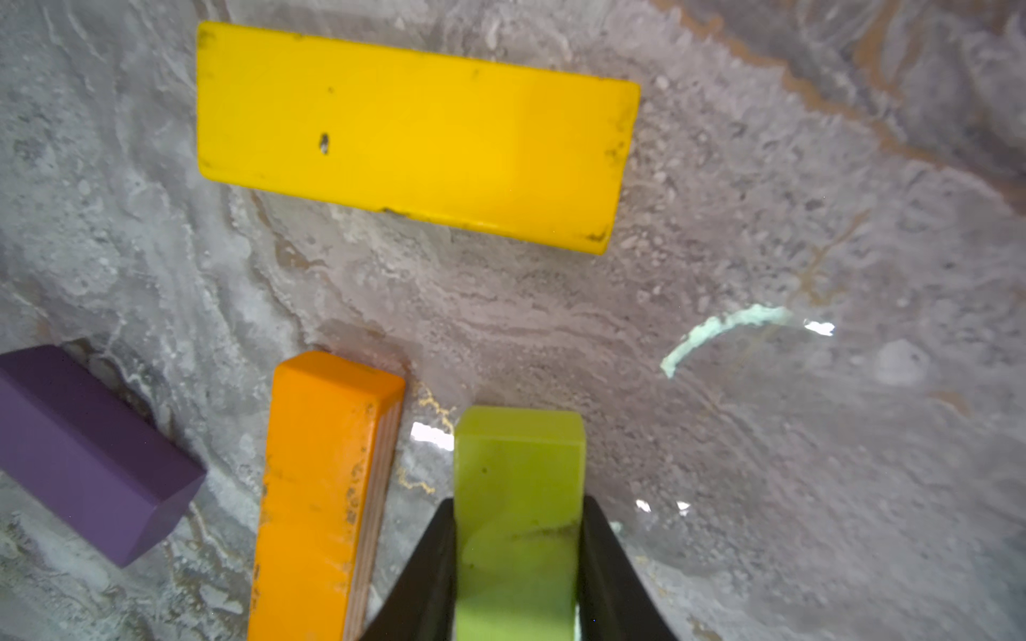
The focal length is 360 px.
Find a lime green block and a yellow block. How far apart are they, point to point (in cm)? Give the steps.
Lime green block: at (518, 473), depth ≈ 8.1 cm
Yellow block: at (479, 145), depth ≈ 7.0 cm
Gap across the image ≈ 6.4 cm
Depth gap = 8.1 - 7.0 = 1.1 cm
Distance = √(gap across the image² + depth gap²) = √(6.4² + 1.1²) = 6.5 cm
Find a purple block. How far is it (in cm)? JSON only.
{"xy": [101, 468], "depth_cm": 9.9}
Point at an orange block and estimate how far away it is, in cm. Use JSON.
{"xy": [336, 401], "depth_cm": 8.6}
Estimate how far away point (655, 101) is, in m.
0.08
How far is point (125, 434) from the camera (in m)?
0.11
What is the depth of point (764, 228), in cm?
8.0
